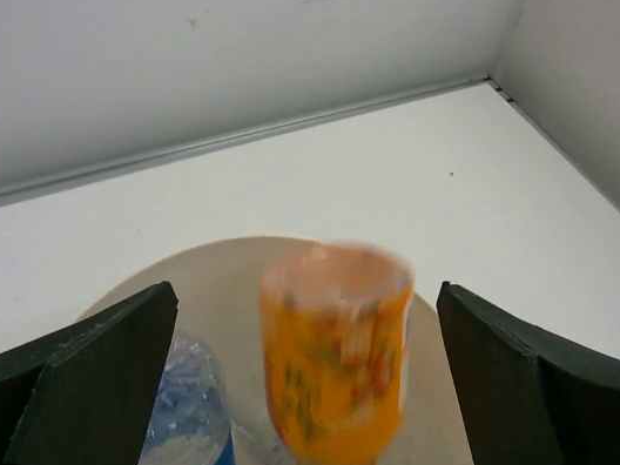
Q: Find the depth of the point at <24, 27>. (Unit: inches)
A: ~18.2 in
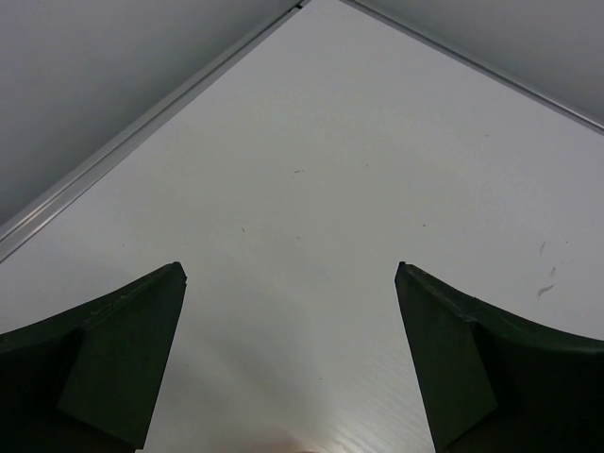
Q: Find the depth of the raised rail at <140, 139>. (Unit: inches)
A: ~13.3 in
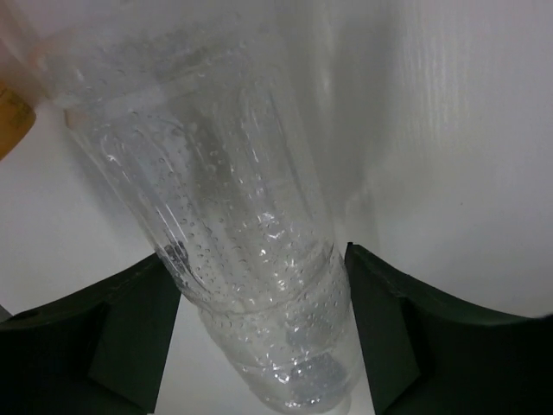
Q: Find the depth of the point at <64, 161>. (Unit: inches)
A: ~5.8 in
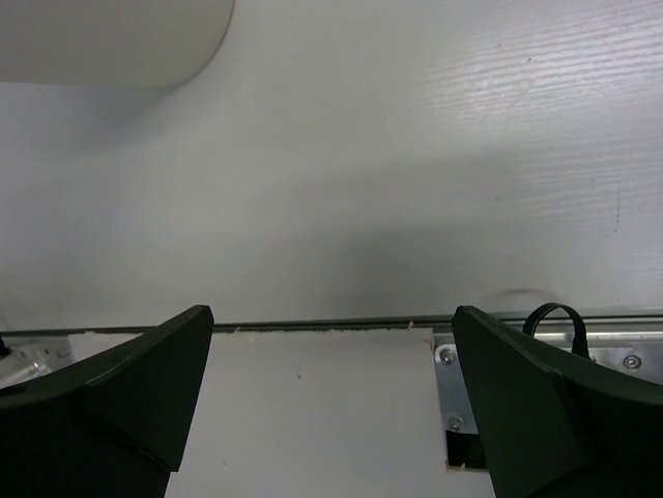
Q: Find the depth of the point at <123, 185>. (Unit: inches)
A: ~14.9 in
